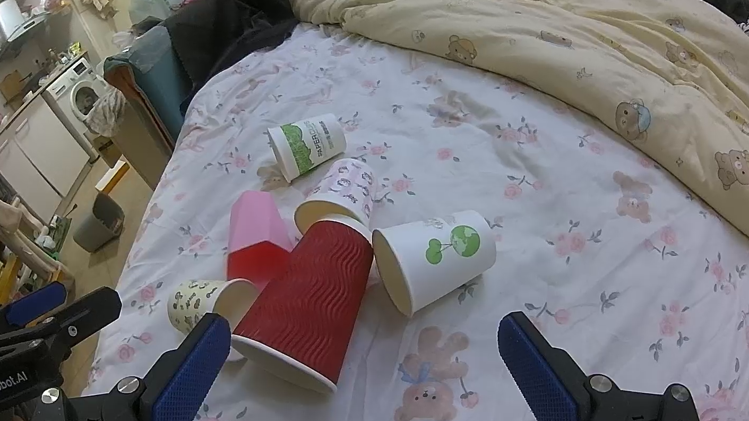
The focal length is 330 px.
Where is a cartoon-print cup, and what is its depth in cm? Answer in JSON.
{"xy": [428, 258], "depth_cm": 21.8}
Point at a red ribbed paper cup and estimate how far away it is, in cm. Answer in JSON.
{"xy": [295, 330], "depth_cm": 19.7}
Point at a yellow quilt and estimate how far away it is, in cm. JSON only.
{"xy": [614, 38], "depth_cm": 35.3}
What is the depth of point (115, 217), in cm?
123.2
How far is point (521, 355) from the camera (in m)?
0.089
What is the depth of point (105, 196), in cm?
118.8
